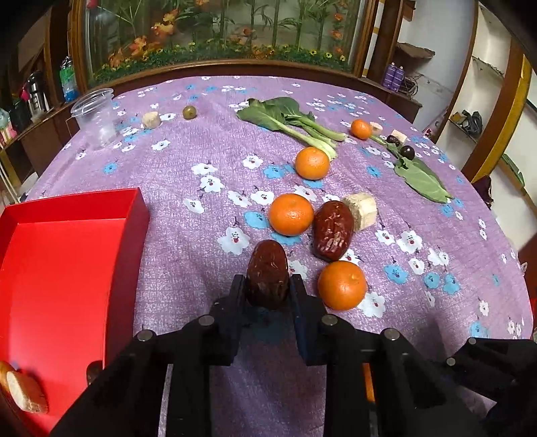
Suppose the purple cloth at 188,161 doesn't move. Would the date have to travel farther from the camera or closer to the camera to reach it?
farther

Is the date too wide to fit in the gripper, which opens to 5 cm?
no

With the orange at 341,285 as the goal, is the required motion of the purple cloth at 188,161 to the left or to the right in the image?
right

